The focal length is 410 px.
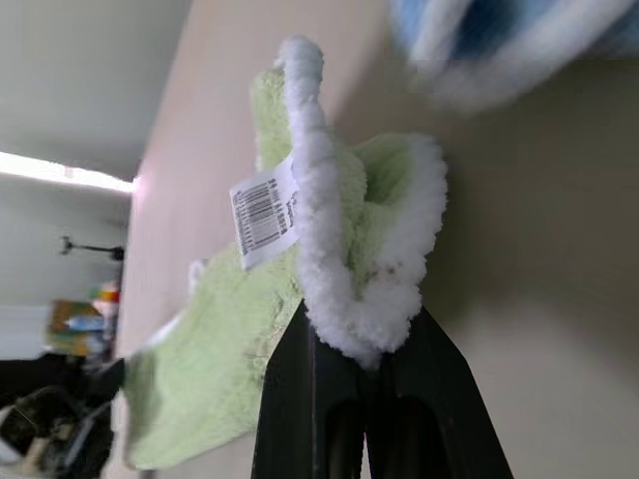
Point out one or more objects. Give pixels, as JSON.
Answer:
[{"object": "barcode label", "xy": [264, 213]}]

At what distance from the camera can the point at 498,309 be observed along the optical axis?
0.331ft

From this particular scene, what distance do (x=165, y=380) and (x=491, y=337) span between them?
0.901 feet

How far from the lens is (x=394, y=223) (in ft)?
0.271

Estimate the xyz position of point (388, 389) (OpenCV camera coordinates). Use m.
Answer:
(0.010, 0.023, 0.061)

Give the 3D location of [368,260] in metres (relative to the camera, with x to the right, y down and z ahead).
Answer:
(0.009, 0.004, 0.074)

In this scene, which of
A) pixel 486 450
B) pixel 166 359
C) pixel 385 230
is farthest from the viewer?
pixel 166 359

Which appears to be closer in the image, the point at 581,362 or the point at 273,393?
the point at 273,393

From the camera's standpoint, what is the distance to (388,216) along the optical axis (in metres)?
0.085

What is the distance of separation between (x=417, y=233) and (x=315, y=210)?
0.075ft

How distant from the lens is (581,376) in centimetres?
8.7

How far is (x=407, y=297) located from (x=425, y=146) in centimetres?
5.4

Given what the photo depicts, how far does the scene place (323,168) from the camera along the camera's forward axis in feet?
0.246

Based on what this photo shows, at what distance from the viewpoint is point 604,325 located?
0.278ft

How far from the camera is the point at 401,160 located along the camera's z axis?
106 mm

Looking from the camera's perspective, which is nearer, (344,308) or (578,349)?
(344,308)

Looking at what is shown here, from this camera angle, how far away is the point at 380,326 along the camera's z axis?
0.064 metres

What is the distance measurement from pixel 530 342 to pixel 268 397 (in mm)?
67
